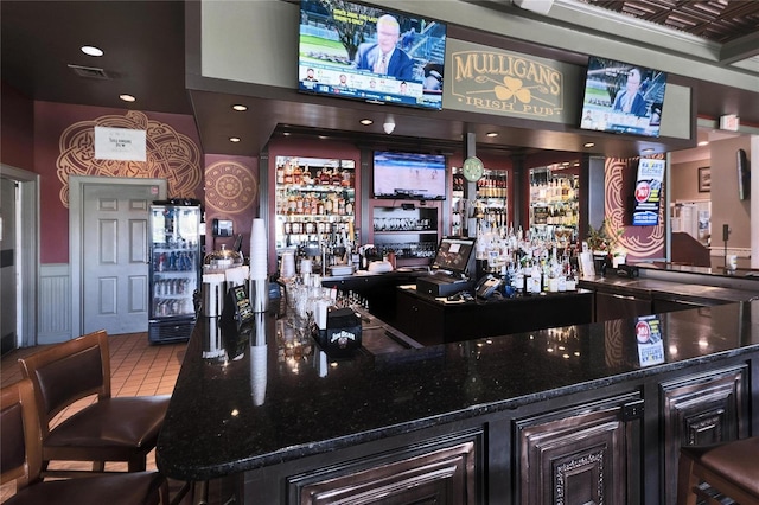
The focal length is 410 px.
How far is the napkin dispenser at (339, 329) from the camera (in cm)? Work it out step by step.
Edge pixels: (311, 332), (362, 332)
Real span ≈ 20.2 cm
Span in pixels = 362 − 311 = 51 px
Depth = focal length × real span ÷ span in pixels = 410 × 20.2 ÷ 51 = 162.4 cm
